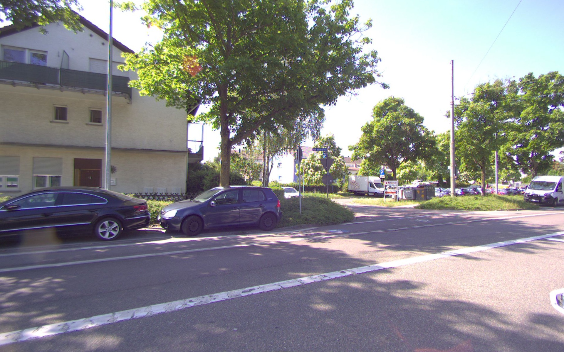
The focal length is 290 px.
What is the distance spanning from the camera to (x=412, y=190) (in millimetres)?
31445

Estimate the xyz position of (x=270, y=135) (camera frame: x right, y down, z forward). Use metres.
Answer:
(-0.87, -2.64, 18.85)

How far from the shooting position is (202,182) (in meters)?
18.4

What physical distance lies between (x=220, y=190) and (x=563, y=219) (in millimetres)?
13916

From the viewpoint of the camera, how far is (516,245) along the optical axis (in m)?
6.82

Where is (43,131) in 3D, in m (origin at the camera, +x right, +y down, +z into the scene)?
(-12.68, -2.38, 15.25)

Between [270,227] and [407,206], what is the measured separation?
13268 millimetres

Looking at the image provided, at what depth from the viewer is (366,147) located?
27.6 meters

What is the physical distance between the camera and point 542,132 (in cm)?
2467

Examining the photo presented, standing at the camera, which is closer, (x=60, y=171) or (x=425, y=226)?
(x=425, y=226)

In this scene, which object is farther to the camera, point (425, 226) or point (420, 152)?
point (420, 152)

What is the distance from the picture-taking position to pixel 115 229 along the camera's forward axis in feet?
25.8

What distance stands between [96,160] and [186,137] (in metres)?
5.12

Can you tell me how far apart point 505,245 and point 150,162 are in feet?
55.6

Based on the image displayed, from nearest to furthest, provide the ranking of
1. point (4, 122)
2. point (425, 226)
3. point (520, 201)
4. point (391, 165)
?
1. point (425, 226)
2. point (4, 122)
3. point (520, 201)
4. point (391, 165)

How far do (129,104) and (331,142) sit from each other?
3300cm

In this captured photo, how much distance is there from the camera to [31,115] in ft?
49.3

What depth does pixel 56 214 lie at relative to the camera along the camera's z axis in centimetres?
743

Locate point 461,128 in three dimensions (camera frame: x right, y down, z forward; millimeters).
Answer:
(13178, -3519, 21501)

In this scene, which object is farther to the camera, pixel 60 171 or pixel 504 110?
pixel 504 110

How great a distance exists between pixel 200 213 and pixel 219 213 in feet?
1.94

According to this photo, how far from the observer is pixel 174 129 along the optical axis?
17.7 meters

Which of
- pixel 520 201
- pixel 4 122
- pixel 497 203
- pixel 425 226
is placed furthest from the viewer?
pixel 520 201
